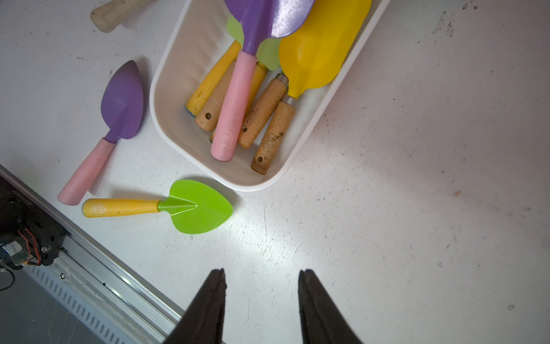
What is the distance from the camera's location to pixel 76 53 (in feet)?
0.965

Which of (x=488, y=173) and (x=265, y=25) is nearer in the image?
(x=265, y=25)

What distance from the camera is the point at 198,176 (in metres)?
0.272

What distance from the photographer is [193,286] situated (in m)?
0.285

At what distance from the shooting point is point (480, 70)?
0.200 metres

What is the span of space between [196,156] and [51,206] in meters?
0.328

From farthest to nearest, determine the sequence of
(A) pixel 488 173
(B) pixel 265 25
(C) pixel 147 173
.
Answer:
(C) pixel 147 173 > (A) pixel 488 173 > (B) pixel 265 25

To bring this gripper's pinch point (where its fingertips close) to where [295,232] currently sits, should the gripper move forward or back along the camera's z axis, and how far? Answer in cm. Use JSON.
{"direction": "forward", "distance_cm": 15.4}

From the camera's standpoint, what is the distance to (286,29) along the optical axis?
0.164 m

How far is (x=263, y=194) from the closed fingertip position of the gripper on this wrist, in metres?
0.161

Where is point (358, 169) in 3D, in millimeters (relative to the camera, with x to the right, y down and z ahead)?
(111, -2, 229)

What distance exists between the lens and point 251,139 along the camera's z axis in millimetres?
220

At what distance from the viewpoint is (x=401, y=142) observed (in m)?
0.218

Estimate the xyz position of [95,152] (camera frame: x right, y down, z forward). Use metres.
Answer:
(-0.245, -0.026, 0.278)

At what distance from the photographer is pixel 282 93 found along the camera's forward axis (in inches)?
8.58

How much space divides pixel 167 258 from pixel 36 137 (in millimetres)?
295

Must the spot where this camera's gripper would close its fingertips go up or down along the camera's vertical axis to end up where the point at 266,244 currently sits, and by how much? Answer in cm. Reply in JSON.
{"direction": "down", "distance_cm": 4.0}

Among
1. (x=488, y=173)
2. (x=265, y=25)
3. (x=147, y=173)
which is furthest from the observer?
(x=147, y=173)

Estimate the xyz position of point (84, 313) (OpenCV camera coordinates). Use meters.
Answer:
(-0.307, 0.225, 0.327)

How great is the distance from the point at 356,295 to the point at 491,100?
0.818ft

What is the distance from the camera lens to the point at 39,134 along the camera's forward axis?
320mm

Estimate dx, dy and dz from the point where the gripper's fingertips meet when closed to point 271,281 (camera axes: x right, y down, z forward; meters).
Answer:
(0.007, 0.088, 0.166)

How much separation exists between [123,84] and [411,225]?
40.6cm

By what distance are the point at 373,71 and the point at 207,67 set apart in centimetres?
19.7

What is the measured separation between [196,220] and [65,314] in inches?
12.29

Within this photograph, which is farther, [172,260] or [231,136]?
[172,260]
